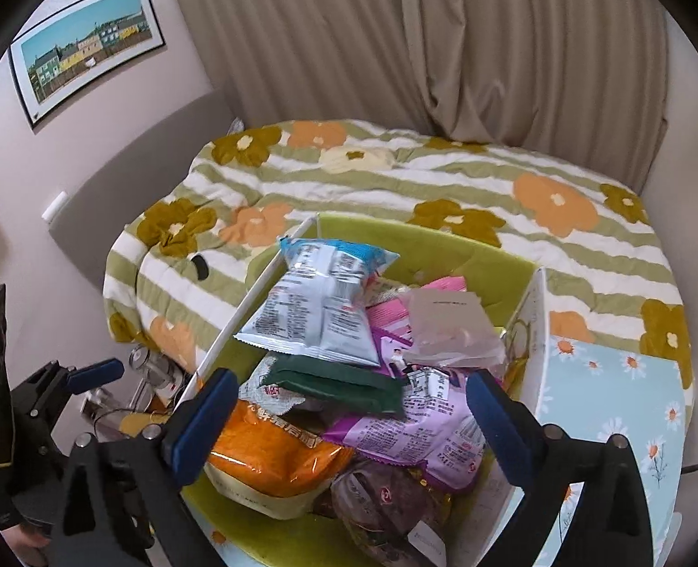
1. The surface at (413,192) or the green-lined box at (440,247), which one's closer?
green-lined box at (440,247)
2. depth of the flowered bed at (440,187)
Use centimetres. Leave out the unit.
77
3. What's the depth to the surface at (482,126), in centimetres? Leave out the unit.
89
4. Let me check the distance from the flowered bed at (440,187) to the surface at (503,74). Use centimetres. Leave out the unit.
61
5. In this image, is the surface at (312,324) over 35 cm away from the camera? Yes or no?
no
